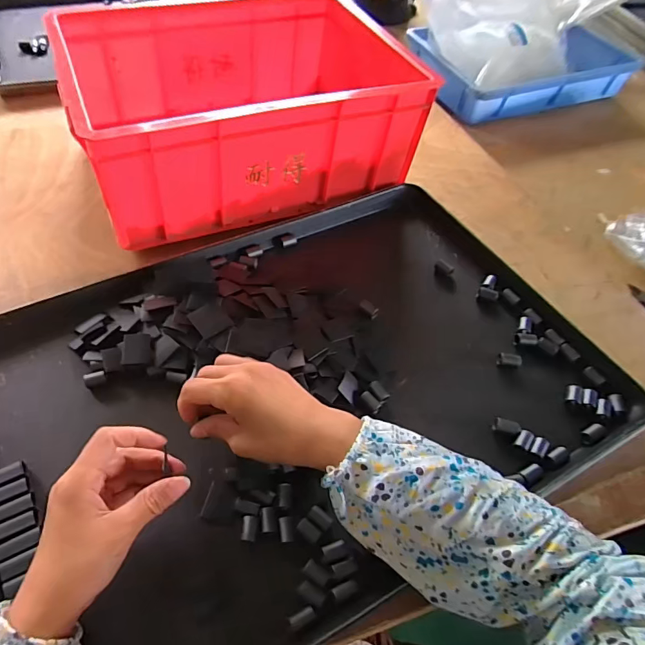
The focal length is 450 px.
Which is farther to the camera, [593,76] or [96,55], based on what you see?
[593,76]

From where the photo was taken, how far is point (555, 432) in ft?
1.495

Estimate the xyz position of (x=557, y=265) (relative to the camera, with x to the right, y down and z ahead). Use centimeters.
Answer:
(29.8, -6.9, 62.3)

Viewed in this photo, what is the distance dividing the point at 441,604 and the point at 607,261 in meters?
0.545

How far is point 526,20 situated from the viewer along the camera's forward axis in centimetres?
93.7

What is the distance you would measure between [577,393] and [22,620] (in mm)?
508

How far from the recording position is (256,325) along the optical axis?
44.2cm

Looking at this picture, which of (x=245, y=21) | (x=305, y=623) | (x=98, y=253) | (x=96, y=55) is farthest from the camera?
(x=245, y=21)

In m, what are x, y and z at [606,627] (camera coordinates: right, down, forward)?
(0.169, 0.184, 0.271)

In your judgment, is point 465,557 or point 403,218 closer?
point 465,557

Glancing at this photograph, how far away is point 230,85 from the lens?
2.362ft

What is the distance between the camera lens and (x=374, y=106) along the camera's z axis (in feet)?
1.753

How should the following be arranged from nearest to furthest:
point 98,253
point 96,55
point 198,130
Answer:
point 198,130 < point 98,253 < point 96,55

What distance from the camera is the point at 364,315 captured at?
50.5 centimetres

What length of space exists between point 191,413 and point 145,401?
71mm

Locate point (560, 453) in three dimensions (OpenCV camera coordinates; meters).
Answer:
(0.218, 0.124, 0.432)

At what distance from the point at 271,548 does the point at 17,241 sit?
1.536ft

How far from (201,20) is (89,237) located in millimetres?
350

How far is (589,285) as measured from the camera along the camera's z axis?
61.3cm

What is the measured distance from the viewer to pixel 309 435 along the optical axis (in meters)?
0.311

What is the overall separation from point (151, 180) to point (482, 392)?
16.12 inches

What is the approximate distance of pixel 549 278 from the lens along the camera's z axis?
0.615 meters

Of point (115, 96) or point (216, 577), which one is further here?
point (115, 96)
